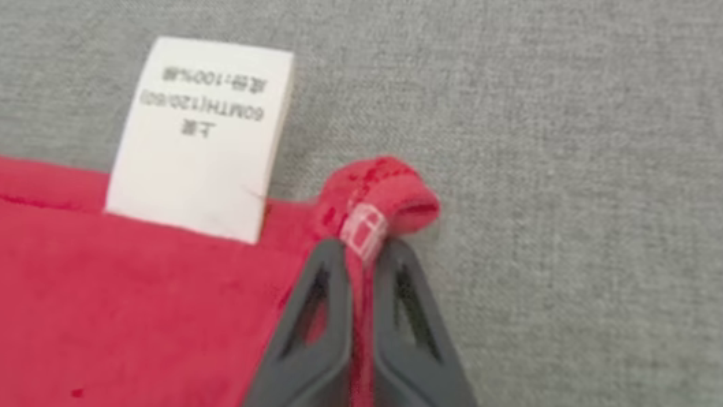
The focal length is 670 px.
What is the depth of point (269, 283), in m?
0.104
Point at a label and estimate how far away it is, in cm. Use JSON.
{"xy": [190, 174], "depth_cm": 11.3}
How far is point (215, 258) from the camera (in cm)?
10.8
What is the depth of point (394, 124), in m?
0.128
